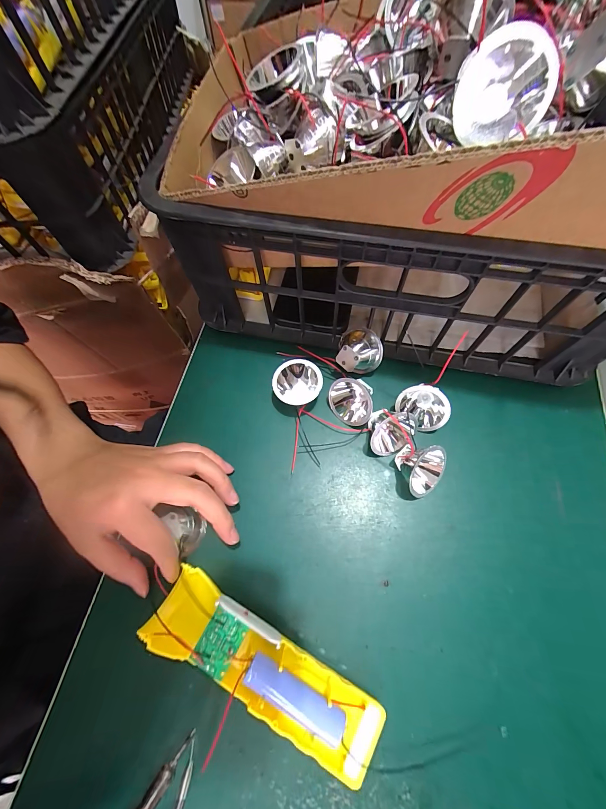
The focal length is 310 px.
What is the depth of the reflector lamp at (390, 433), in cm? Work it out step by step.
Edges: (370, 433), (414, 433)
Physical span ≈ 3.8 cm
Span in pixels = 414 - 370 = 44 px
Distance = focal length * physical span / span in pixels = 310 * 3.8 / 44 = 26.8 cm
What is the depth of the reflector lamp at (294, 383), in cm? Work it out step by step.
Edges: (271, 383), (323, 383)
Physical span ≈ 4.8 cm
Span in pixels = 323 - 271 = 52 px
Distance = focal length * physical span / span in pixels = 310 * 4.8 / 52 = 28.6 cm
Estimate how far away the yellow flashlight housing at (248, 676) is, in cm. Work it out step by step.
Edges: (162, 601), (375, 748)
Physical span ≈ 17.3 cm
Span in pixels = sqrt((375 - 162)^2 + (748 - 601)^2) = 259 px
Distance = focal length * physical span / span in pixels = 310 * 17.3 / 259 = 20.7 cm
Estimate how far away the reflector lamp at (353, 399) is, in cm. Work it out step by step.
Edges: (350, 377), (351, 427)
Physical span ≈ 4.5 cm
Span in pixels = sqrt((351 - 350)^2 + (427 - 377)^2) = 50 px
Distance = focal length * physical span / span in pixels = 310 * 4.5 / 50 = 27.9 cm
